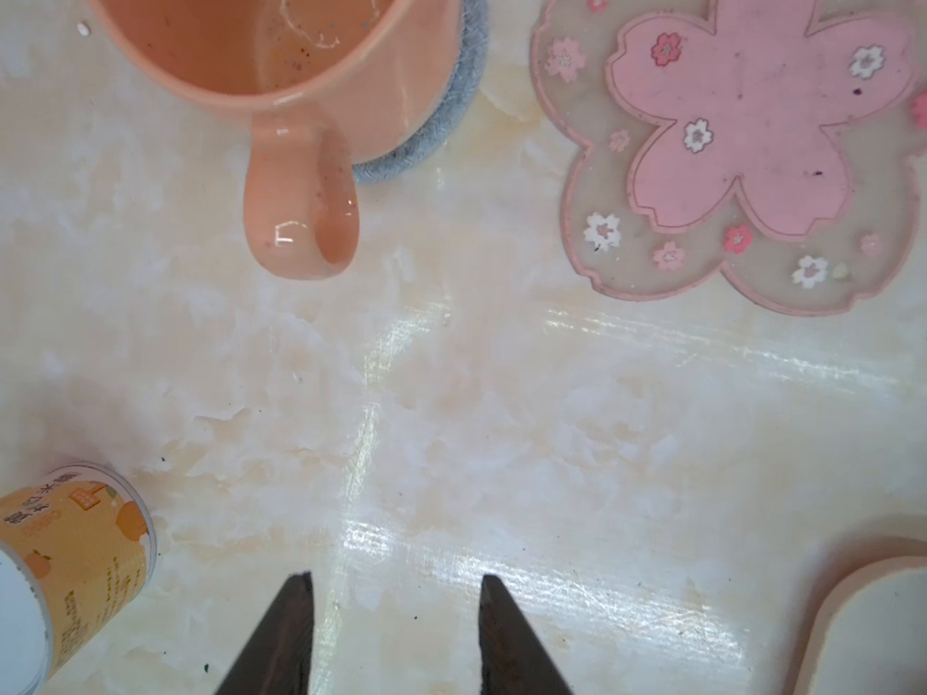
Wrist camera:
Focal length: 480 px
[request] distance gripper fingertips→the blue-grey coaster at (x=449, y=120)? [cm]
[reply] 15.9 centimeters
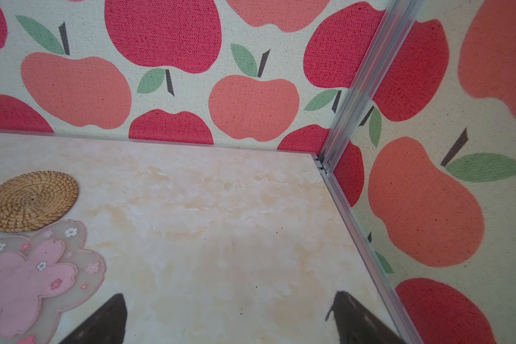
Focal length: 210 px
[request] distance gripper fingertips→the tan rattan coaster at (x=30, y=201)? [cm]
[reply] 35.4 centimeters
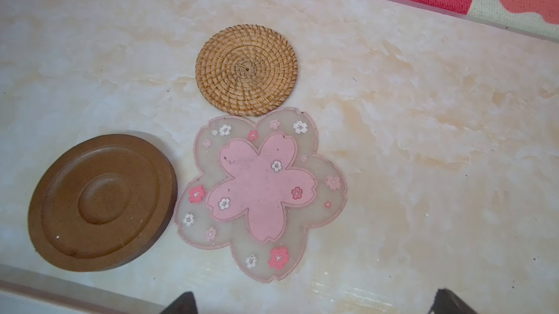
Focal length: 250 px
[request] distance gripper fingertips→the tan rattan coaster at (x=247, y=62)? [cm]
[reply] 24.7 centimeters
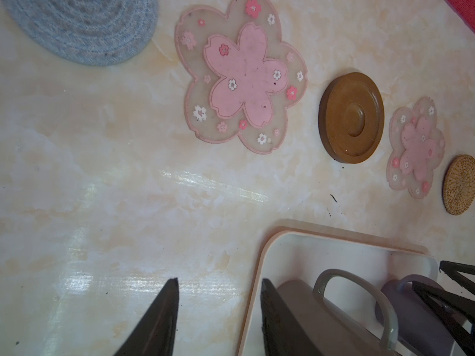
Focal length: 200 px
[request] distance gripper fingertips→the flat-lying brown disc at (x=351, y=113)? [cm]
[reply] 27.1 centimeters
